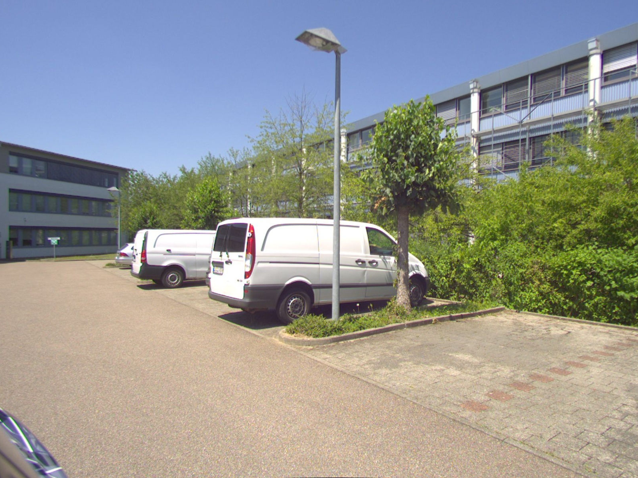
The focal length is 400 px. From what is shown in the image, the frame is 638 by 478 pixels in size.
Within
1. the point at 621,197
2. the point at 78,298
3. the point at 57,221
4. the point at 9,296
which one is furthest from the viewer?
the point at 57,221

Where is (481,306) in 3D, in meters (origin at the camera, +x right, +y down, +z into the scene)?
(3.45, 1.39, 8.26)

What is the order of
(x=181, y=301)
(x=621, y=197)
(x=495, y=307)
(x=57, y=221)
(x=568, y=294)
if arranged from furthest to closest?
(x=57, y=221) > (x=181, y=301) > (x=495, y=307) > (x=568, y=294) > (x=621, y=197)

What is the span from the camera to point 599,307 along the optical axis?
23.4ft

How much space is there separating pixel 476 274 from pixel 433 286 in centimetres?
120

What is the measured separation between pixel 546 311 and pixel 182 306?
792cm

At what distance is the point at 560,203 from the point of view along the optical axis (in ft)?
28.2

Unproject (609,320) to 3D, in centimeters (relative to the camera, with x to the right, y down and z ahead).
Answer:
(521, 142, 690)

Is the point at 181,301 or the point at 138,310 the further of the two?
the point at 181,301

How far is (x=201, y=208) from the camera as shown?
51.9ft

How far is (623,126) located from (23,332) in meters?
11.5

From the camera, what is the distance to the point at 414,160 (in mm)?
6921

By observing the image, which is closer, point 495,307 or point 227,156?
point 495,307

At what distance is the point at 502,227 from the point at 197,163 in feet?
103

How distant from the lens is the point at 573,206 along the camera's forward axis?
27.5ft

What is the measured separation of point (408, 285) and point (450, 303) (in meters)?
2.80

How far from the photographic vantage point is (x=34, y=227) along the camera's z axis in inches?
1519

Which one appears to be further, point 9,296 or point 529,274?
point 9,296

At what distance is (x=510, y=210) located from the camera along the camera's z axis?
10.6m

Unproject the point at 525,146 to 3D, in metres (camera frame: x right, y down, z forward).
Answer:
(11.95, -5.20, 22.43)

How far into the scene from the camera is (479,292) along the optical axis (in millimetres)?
9132

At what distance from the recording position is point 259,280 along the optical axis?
6625mm

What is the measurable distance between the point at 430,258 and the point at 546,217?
9.39ft
